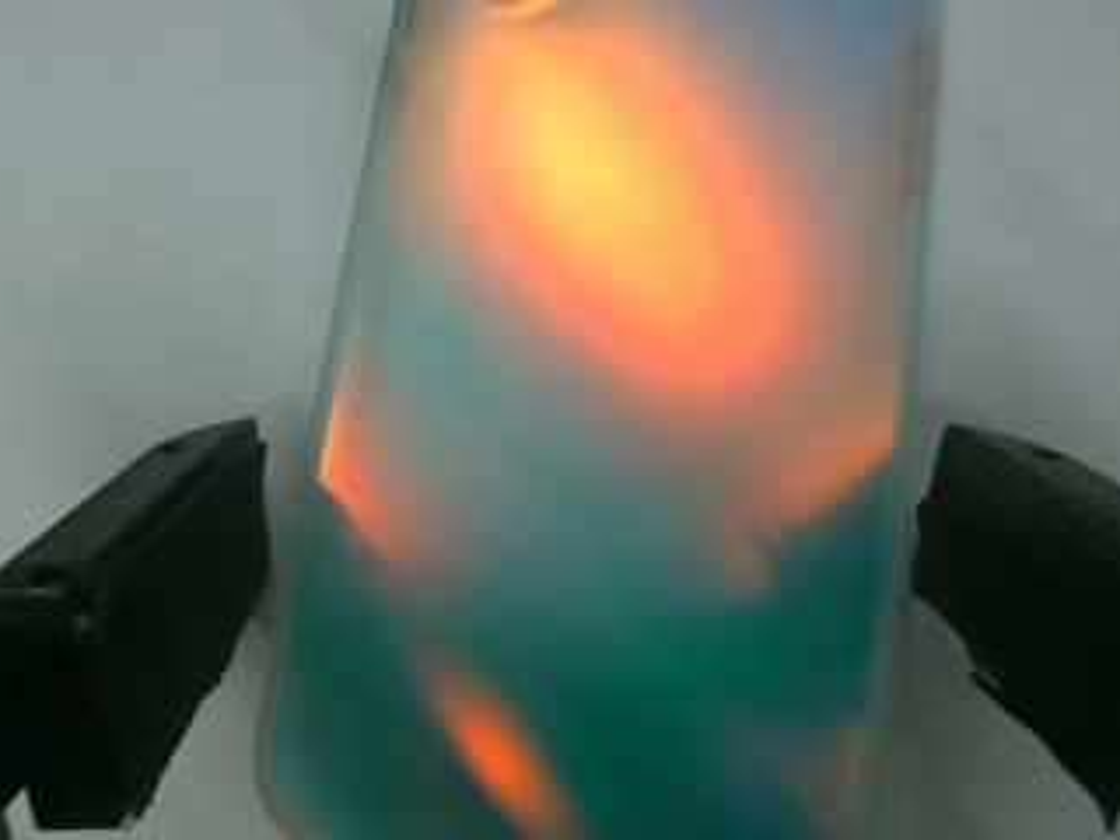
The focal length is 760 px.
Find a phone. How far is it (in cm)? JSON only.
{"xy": [610, 435], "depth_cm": 10.4}
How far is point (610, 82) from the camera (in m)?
0.111
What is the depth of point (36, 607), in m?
0.057
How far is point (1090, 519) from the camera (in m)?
0.066
